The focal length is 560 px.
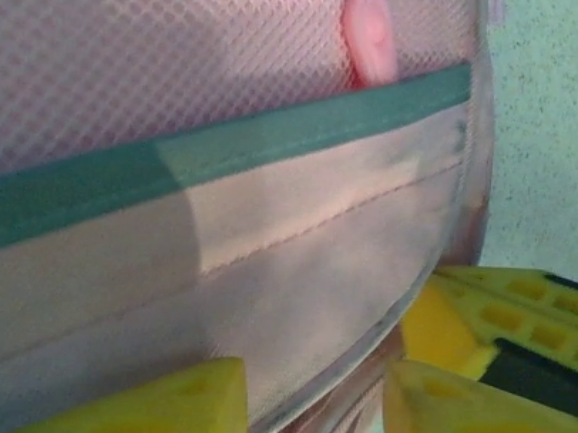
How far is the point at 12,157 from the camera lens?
76 millimetres

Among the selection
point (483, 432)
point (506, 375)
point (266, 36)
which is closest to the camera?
point (483, 432)

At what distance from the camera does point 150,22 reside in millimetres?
83

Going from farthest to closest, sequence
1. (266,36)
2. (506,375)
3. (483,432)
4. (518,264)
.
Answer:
(518,264), (506,375), (266,36), (483,432)

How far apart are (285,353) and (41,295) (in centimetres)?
5.0

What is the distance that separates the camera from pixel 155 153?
8.4 cm

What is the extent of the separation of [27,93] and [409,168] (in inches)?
3.27

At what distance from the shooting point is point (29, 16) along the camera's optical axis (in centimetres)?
7.4

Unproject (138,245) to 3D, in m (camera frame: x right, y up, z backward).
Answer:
(-0.023, -0.004, -0.085)

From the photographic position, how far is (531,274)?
0.17 meters

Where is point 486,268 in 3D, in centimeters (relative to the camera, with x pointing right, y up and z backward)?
(6.0, -1.6, -16.7)

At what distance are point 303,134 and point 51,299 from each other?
0.05m

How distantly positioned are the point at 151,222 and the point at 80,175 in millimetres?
13

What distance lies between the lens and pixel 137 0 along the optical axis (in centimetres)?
8.1

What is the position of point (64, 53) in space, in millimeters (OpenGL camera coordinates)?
(-31, 23, -77)

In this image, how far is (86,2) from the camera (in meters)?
0.08

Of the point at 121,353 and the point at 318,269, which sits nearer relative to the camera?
the point at 121,353

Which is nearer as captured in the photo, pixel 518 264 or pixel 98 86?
pixel 98 86

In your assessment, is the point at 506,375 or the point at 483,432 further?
the point at 506,375

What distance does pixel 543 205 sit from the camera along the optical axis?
15.25 inches

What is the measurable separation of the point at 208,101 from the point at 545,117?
0.35 metres

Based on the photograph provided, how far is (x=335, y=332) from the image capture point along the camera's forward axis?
12.0 centimetres

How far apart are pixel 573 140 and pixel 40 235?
42.2 cm
